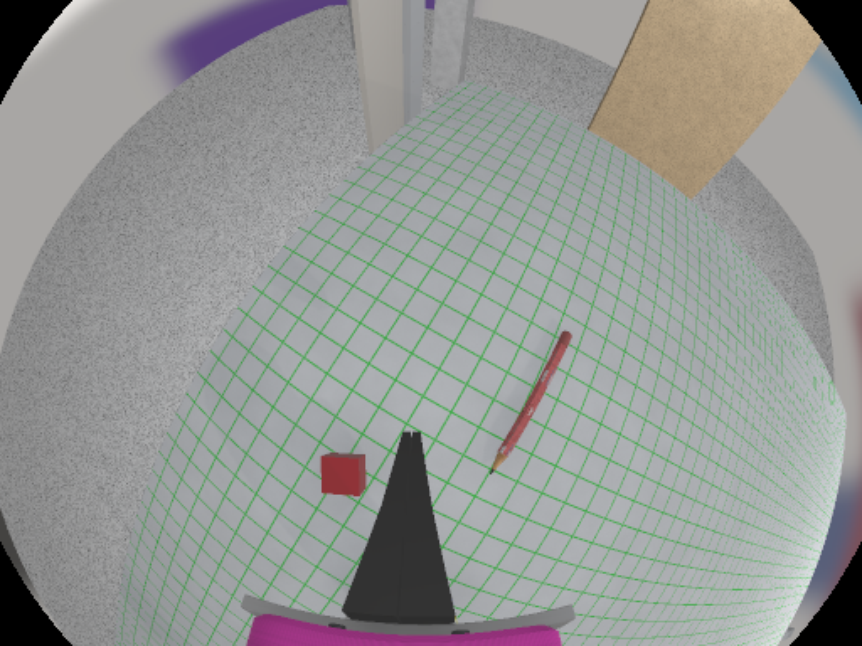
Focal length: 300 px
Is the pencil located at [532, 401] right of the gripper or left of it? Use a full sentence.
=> Relative to the end effector, the pencil located at [532, 401] falls on the right.
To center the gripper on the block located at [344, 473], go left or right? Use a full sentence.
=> Horizontally, the block located at [344, 473] is offset from the gripper to the left.
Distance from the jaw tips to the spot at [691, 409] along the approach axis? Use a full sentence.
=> Measured along the approach axis, the fingertips are short of the spot at [691, 409] by 5.2 cm.
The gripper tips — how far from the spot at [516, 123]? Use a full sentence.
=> The gap between the jaw tips and the spot at [516, 123] is about 40.8 cm.
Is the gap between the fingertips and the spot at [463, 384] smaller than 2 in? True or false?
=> False
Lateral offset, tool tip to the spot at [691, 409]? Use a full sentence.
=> The left-right offset of the spot at [691, 409] with respect to the end effector is 28.6 cm to the right.
